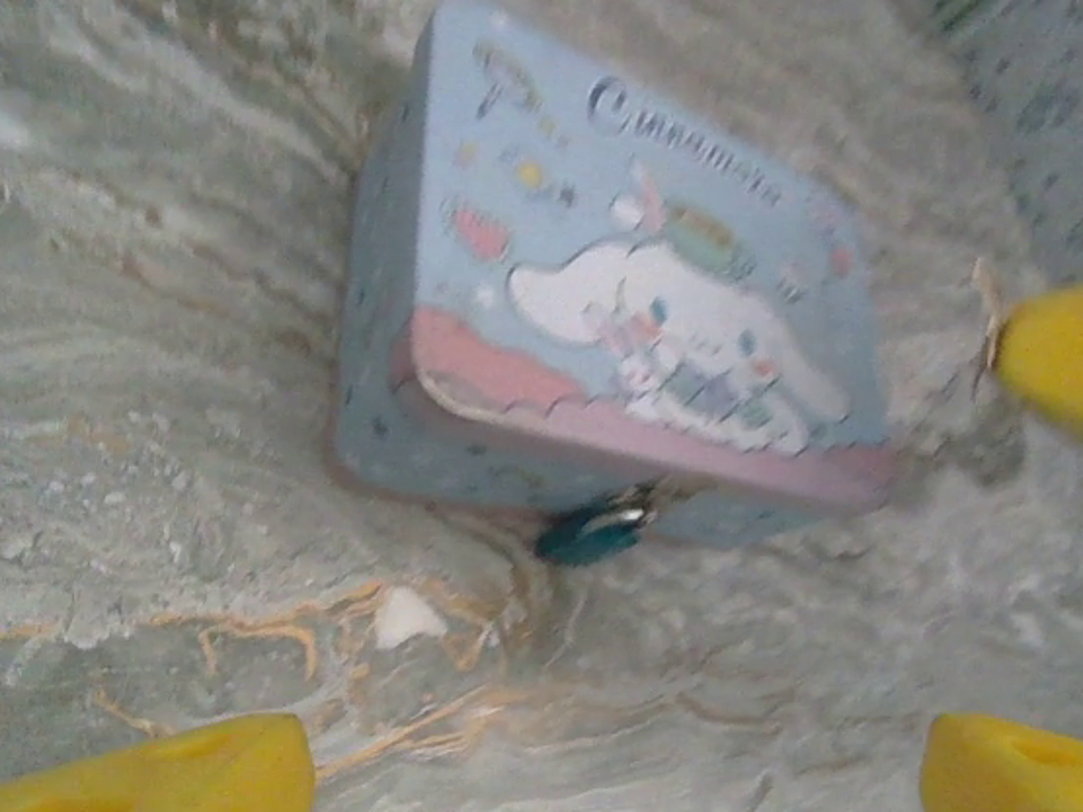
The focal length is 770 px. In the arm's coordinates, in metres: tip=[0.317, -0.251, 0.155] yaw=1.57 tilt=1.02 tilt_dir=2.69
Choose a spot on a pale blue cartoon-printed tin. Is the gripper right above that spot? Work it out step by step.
Pale blue cartoon-printed tin: at (605, 301)
Going straight down, the gripper lands at: (307, 787)
Offset right in the image ≈ 0.039 m
Offset up in the image ≈ 0.122 m
Image right, in the arm's axes = (cos(yaw), sin(yaw)) = (cos(1.57), sin(1.57)) = (0.001, 1.000)
Image up, in the arm's axes = (-sin(yaw), cos(yaw)) = (-1.000, 0.001)
Move = offset right · image right + offset up · image up = 0.039 · (0.001, 1.000) + 0.122 · (-1.000, 0.001) = (-0.122, 0.039) m
New position = tip + move = (0.317, -0.251) + (-0.122, 0.039) = (0.195, -0.212) m
Length of the move = √((-0.122)² + 0.039²) = 0.128 m
Lined up (within 0.02 m)? 0.128 ≥ 0.02, so no
